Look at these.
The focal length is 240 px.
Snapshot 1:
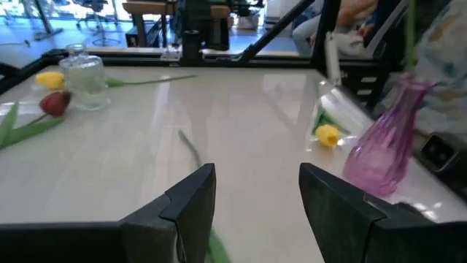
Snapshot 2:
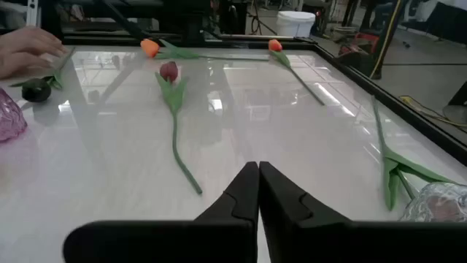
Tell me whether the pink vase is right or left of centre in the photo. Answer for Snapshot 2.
left
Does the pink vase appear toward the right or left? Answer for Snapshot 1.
right
